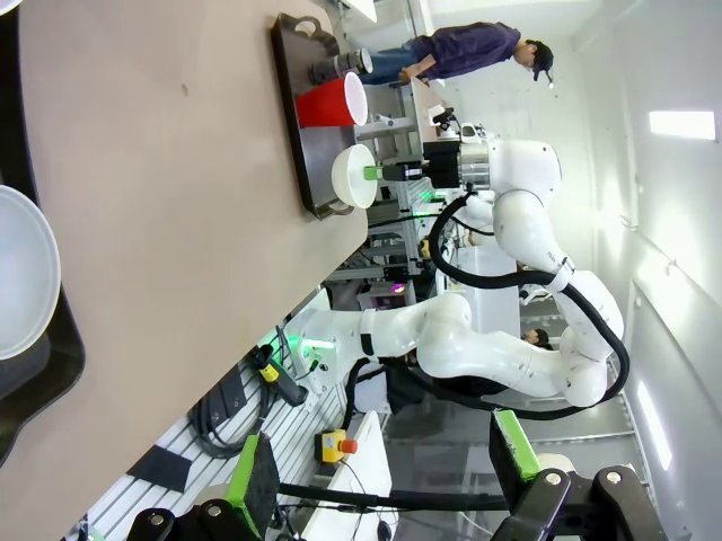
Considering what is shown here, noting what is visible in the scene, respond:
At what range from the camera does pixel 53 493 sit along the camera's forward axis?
0.791ft

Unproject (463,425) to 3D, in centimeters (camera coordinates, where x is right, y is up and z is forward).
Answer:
(79.9, -115.7, 297.6)

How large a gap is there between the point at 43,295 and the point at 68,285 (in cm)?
6.5

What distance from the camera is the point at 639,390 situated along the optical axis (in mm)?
2956

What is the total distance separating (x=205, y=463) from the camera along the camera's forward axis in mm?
618

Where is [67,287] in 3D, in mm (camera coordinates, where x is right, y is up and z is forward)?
(-253, -10, 290)

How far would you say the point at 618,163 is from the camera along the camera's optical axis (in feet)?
11.292

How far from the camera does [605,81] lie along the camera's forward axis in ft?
11.190

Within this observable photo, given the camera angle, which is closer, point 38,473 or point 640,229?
point 38,473

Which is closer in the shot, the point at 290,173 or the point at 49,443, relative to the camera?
the point at 49,443

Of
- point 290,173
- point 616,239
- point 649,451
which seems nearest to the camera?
point 290,173

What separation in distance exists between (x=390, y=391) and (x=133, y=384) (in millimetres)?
2481

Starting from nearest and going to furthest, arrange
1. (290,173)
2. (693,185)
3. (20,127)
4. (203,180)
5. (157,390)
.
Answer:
(20,127)
(157,390)
(203,180)
(290,173)
(693,185)

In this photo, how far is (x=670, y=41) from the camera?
2.137 m

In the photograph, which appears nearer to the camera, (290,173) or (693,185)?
(290,173)

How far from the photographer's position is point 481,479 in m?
2.541

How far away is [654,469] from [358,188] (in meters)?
3.419

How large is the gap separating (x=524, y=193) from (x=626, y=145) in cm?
361.6

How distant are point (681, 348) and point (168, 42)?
3.485 meters

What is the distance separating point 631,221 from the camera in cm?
330.6

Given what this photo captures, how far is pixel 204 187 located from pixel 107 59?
0.201 m

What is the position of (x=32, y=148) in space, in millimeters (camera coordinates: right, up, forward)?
(-274, 107, 250)

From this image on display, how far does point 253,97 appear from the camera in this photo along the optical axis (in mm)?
568
